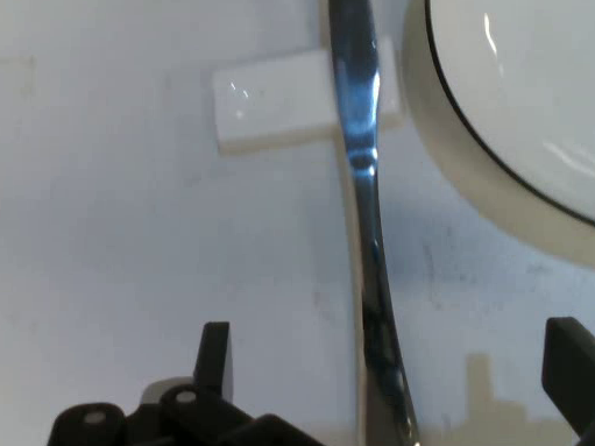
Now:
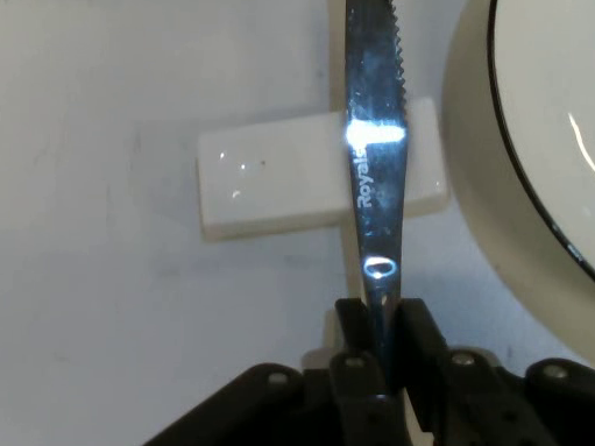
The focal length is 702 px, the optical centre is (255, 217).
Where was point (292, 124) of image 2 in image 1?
[284, 60]
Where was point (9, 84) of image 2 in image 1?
[69, 40]
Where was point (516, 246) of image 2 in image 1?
[456, 149]
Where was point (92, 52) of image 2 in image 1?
[132, 13]
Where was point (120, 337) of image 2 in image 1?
[159, 229]
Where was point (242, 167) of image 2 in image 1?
[246, 95]
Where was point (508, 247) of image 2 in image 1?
[450, 150]
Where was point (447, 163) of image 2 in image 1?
[405, 89]
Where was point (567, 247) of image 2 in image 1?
[481, 141]
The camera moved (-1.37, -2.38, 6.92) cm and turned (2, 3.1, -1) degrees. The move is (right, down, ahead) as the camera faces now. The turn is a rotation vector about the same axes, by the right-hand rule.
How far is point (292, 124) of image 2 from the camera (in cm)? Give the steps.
Same point in image 1: (284, 60)
Lens distortion: small
Without the rotation = (284, 60) rotated by (-2, -3.1, 1) degrees = (248, 86)
Parallax in x = 248 - 292 = -44 px
Pixels from centre = 248 - 255 = -7 px
Depth = (focal length * move right - pixels from centre * move ahead) / parallax = (702 * (-1.37) - (-7) * 6.92) / (-44) = (-961.74 - (-48.44)) / (-44) = -913.3 / (-44) = 20.8 cm
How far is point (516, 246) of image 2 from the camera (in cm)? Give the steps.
Same point in image 1: (456, 149)
Lens distortion: small
Without the rotation = (456, 149) rotated by (-2, -3.1, 1) degrees = (416, 178)
Parallax in x = 416 - 516 = -100 px
Pixels from centre = 416 - 255 = 161 px
Depth = (focal length * move right - pixels from centre * move ahead) / parallax = (702 * (-1.37) - 161 * 6.92) / (-100) = (-961.74 - 1114.12) / (-100) = -2075.86 / (-100) = 20.8 cm
